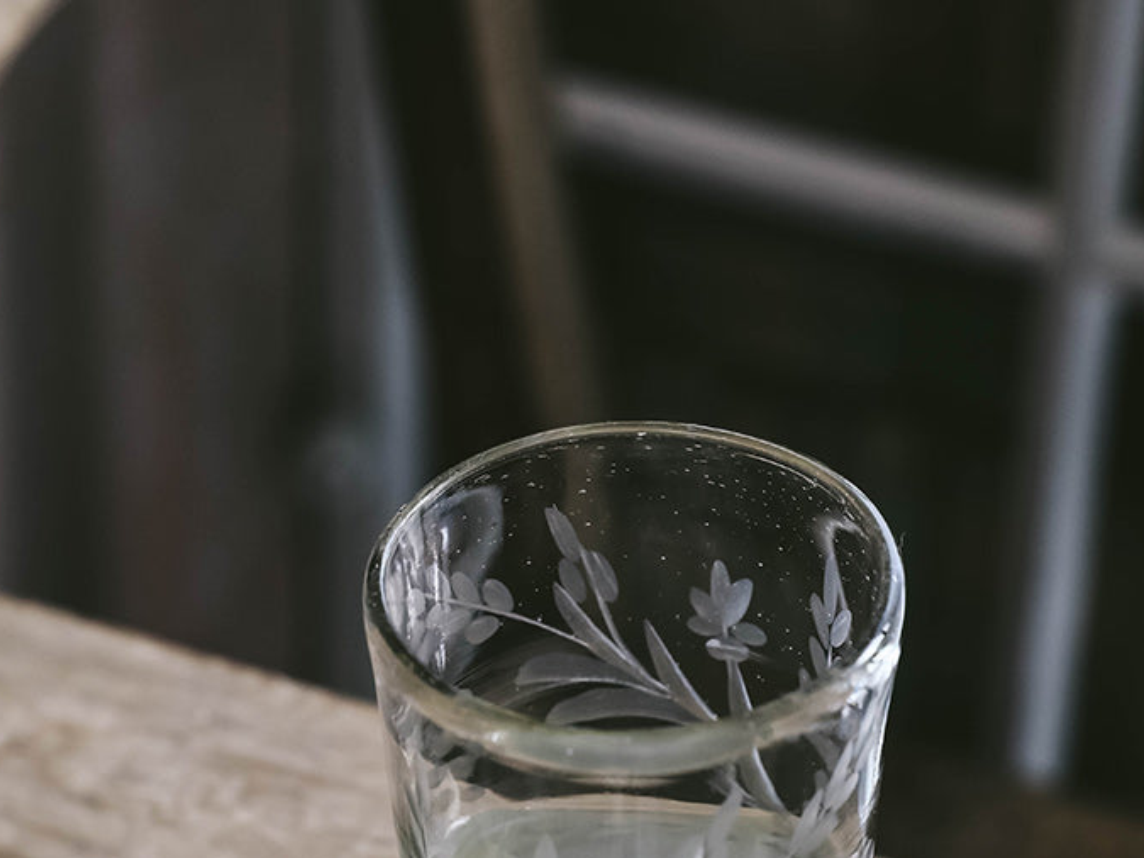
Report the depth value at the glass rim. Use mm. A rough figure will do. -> 406 mm
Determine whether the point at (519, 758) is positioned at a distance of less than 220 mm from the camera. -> no
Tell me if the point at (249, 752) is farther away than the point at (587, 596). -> yes
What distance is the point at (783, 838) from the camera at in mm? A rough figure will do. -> 431 mm
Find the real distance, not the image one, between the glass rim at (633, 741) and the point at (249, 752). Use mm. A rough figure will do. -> 200 mm
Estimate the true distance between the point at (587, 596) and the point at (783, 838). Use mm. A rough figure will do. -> 61 mm
